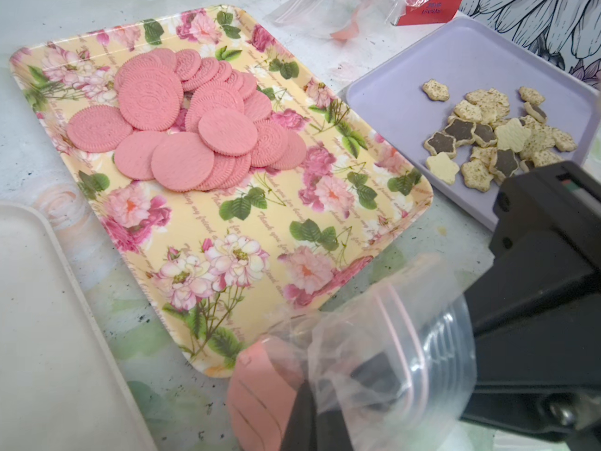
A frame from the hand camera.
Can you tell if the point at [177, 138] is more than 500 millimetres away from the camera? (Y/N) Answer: N
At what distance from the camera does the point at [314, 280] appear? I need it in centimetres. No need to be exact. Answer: 21 centimetres
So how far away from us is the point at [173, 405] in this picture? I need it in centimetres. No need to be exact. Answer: 17 centimetres
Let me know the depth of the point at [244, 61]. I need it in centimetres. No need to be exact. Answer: 32 centimetres
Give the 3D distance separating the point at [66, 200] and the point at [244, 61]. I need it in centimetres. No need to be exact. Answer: 20 centimetres
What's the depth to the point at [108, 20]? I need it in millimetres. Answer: 324 millimetres
